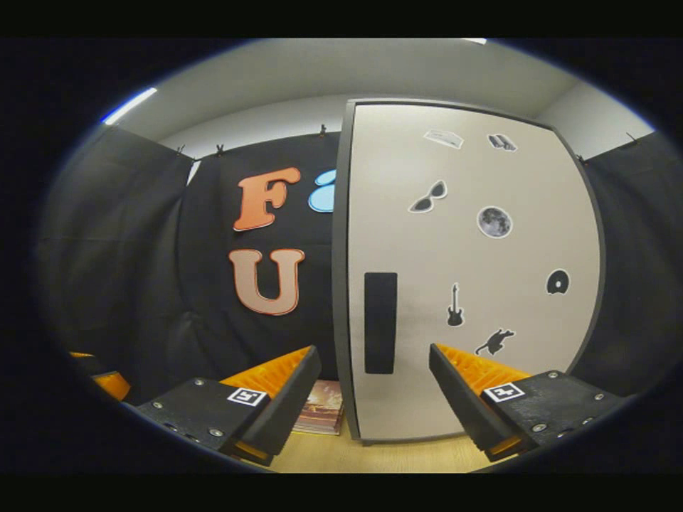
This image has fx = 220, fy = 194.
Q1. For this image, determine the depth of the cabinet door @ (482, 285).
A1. approximately 202 millimeters

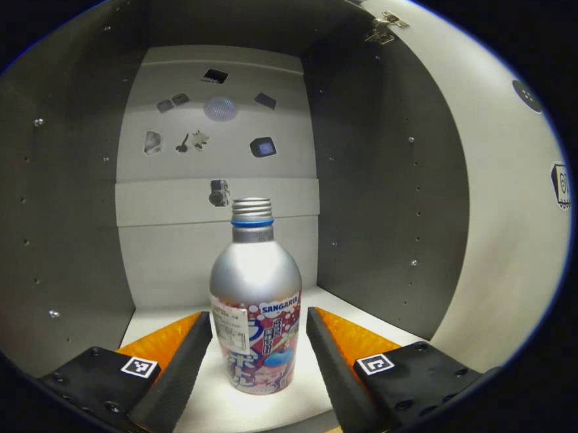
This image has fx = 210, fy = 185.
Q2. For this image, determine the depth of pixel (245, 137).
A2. approximately 348 millimeters

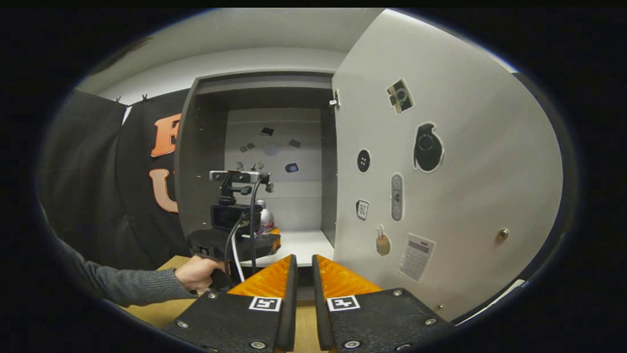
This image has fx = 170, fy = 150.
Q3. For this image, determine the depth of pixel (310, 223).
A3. approximately 743 millimeters

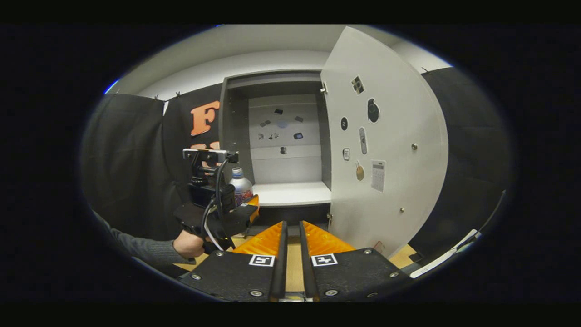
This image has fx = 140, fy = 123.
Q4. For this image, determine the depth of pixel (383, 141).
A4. approximately 173 millimeters

